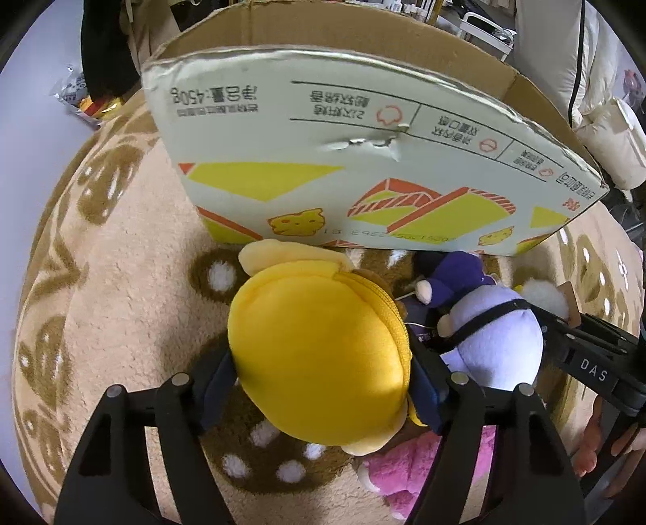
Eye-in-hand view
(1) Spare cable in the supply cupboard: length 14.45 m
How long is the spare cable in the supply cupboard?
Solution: The spare cable is 14.45 m long.
(2) Depth of the open cardboard box at (363, 162) from the viewer? Roughly is fine.
Solution: 8 centimeters
(3) Which has more distance from the camera: the round yellow plush pouch at (315, 347) or the surface at (267, 434)?
Solution: the surface at (267, 434)
(4) For this image, is the camera closer to the surface at (296, 348) or not, when compared with the surface at (348, 253)? Answer yes or no.
Solution: yes
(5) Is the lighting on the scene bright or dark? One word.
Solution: Bright
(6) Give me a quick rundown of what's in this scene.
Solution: An open cardboard box with printed labels sits on a brown and tan patterned fuzzy blanket. In front of it are some soft plush items in yellow, purple and pink, with black gripper fingers reaching in from the bottom and right. White and grey items and a bare hand show around the edges.
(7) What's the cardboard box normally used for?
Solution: It's for packing, storing or shipping goods.
